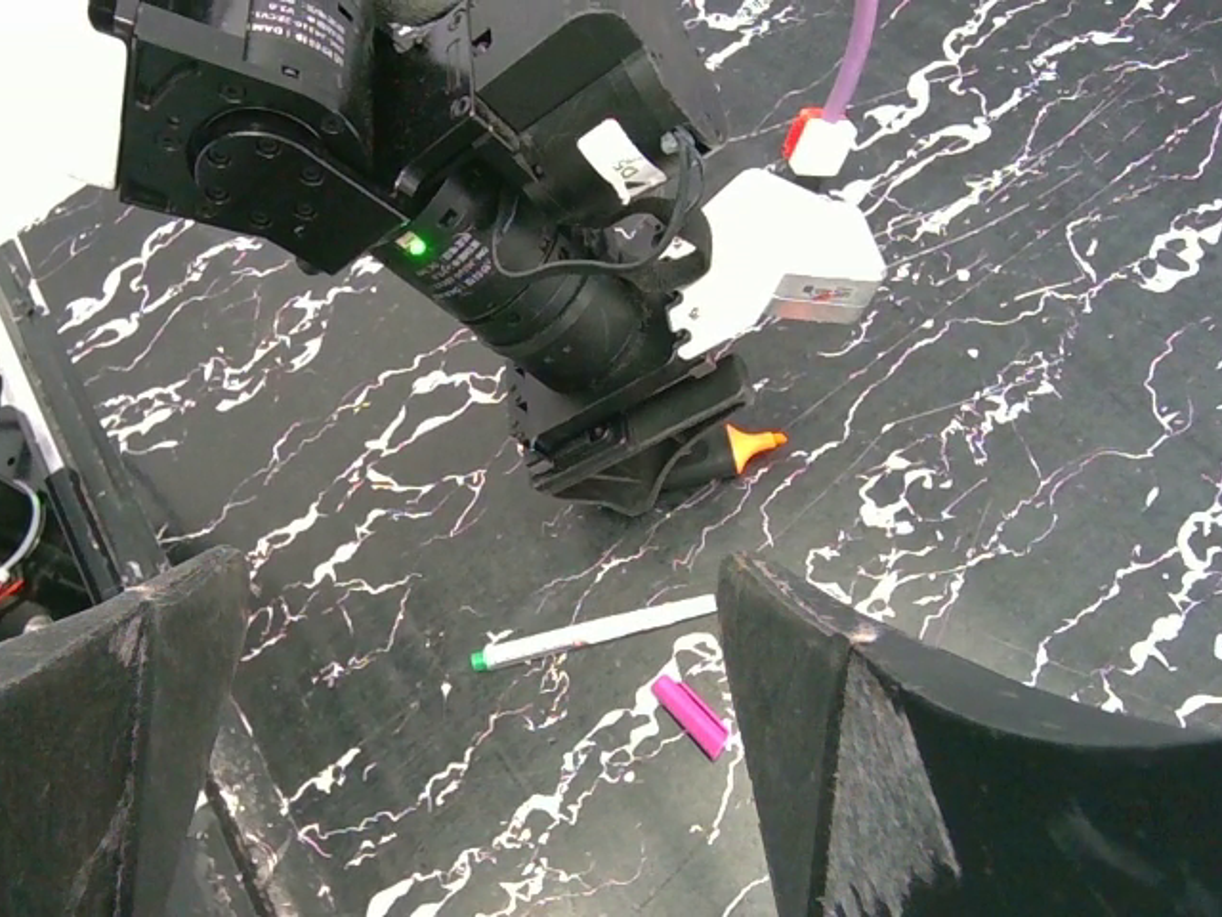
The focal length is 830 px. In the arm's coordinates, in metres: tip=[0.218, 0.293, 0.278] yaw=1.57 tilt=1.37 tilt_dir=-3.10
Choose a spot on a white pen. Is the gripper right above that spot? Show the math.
White pen: pixel (596, 631)
Where the gripper would land: (640, 769)
Error right in the picture ~ -0.015 m
Error up in the picture ~ 0.062 m
Picture right, in the arm's axes = (cos(yaw), sin(yaw)) = (cos(1.57), sin(1.57)) = (0.001, 1.000)
Picture up, in the arm's axes = (-sin(yaw), cos(yaw)) = (-1.000, 0.001)
Move = error right * picture right + error up * picture up = -0.015 * (0.001, 1.000) + 0.062 * (-1.000, 0.001) = (-0.062, -0.015) m
Goal = tip + move = (0.218, 0.293) + (-0.062, -0.015) = (0.156, 0.278) m
Length of the move = sqrt((-0.062)**2 + (-0.015)**2) = 0.064 m
Lined up (within 0.02 m)? 0.064 >= 0.02, so no
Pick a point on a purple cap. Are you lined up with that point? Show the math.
Purple cap: pixel (686, 707)
Where the gripper would land: (640, 769)
Error right in the picture ~ 0.023 m
Error up in the picture ~ 0.024 m
Picture right, in the arm's axes = (cos(yaw), sin(yaw)) = (cos(1.57), sin(1.57)) = (0.001, 1.000)
Picture up, in the arm's axes = (-sin(yaw), cos(yaw)) = (-1.000, 0.001)
Move = error right * picture right + error up * picture up = 0.023 * (0.001, 1.000) + 0.024 * (-1.000, 0.001) = (-0.024, 0.023) m
Goal = tip + move = (0.218, 0.293) + (-0.024, 0.023) = (0.194, 0.316) m
Length of the move = sqrt((-0.024)**2 + 0.023**2) = 0.033 m
Lined up (within 0.02 m)? 0.033 >= 0.02, so no
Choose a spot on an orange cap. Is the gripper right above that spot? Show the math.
Orange cap: pixel (749, 444)
Where the gripper would land: (640, 769)
Error right in the picture ~ 0.068 m
Error up in the picture ~ 0.148 m
Picture right, in the arm's axes = (cos(yaw), sin(yaw)) = (cos(1.57), sin(1.57)) = (0.001, 1.000)
Picture up, in the arm's axes = (-sin(yaw), cos(yaw)) = (-1.000, 0.001)
Move = error right * picture right + error up * picture up = 0.068 * (0.001, 1.000) + 0.148 * (-1.000, 0.001) = (-0.148, 0.068) m
Goal = tip + move = (0.218, 0.293) + (-0.148, 0.068) = (0.070, 0.361) m
Length of the move = sqrt((-0.148)**2 + 0.068**2) = 0.163 m
Lined up (within 0.02 m)? 0.163 >= 0.02, so no
